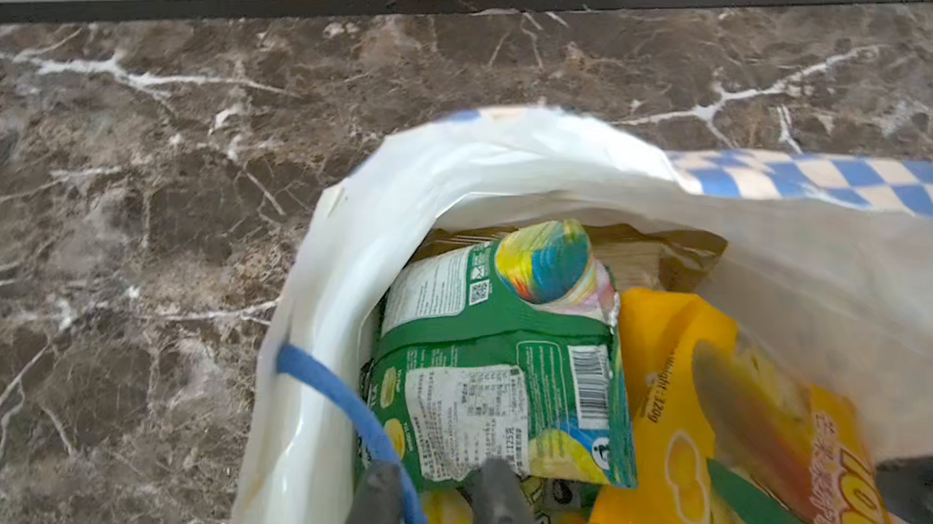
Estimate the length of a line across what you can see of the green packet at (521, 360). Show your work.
True span ≈ 12.7 cm
Opposite edges: (365, 377), (618, 351)
Span in the image = sqrt((618 - 365)^2 + (377 - 351)^2) = 254 px
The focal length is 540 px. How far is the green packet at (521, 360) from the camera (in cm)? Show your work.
Depth = focal length * true span / span in the image = 540 * 12.7 / 254 = 27.0 cm
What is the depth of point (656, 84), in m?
0.441
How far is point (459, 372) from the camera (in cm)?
25.6
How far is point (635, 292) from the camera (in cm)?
28.1
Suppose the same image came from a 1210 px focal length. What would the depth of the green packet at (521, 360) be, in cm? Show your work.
Depth = focal length * true span / span in the image = 1210 * 12.7 / 254 = 60.5 cm
